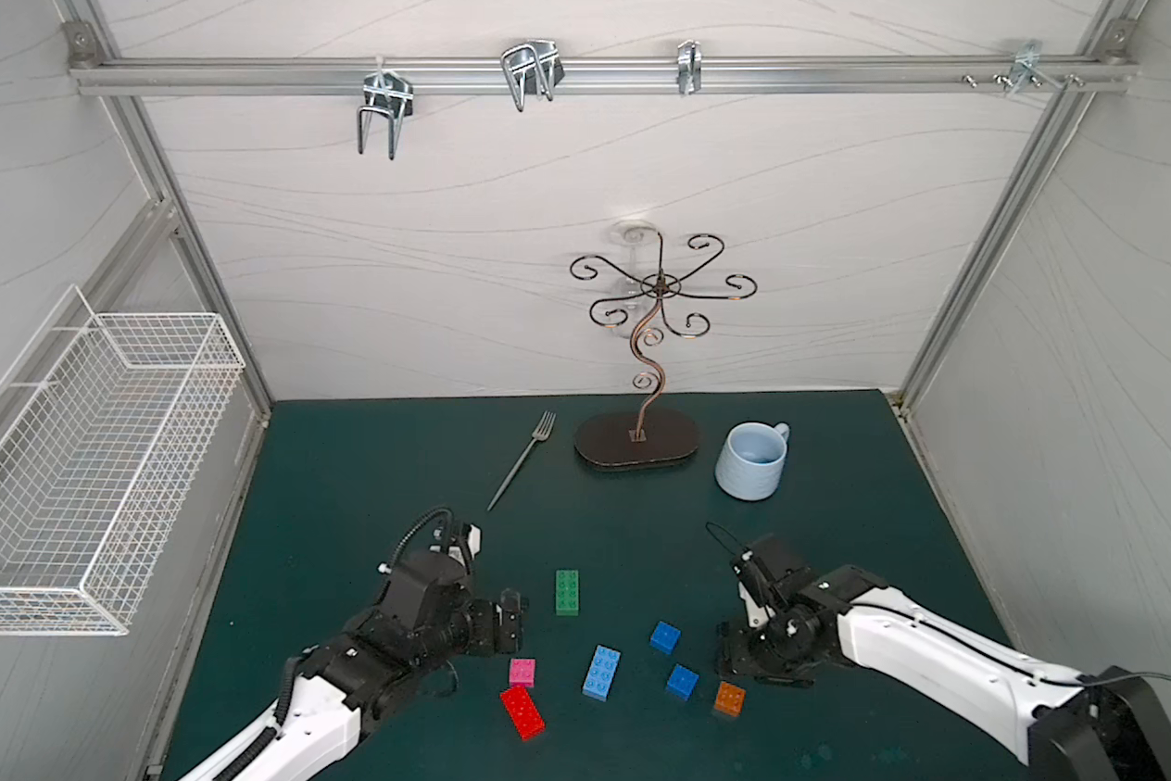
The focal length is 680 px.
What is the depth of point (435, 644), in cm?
66.5
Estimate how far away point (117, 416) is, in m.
0.769
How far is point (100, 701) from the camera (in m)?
0.822
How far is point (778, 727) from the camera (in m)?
0.863
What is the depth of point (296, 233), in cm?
101.9
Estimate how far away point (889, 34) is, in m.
0.827
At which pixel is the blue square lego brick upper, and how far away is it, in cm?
(665, 636), 92.6 cm
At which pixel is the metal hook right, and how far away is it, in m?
(1027, 65), 0.786 m
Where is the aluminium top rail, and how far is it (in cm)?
(86, 74), 78.0 cm
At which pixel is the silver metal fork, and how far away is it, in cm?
(545, 426), 119.3 cm
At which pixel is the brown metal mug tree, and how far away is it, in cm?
(623, 439), 116.8 cm
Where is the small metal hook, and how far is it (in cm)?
(688, 77), 79.7 cm
